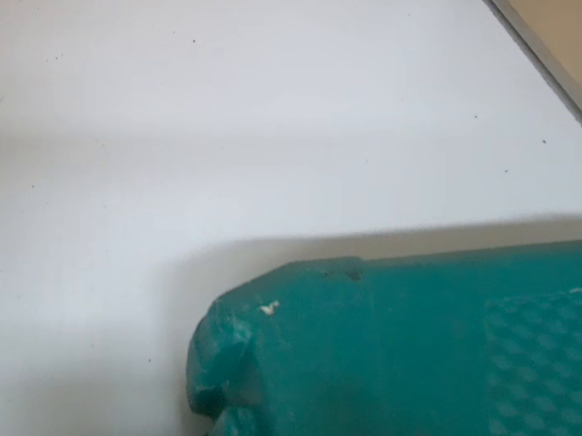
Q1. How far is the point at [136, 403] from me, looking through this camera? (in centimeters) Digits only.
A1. 17.0

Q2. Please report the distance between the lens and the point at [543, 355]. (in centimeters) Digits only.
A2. 16.3

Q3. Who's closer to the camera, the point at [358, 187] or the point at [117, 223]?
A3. point at [117, 223]

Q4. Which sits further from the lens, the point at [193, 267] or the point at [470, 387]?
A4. point at [193, 267]

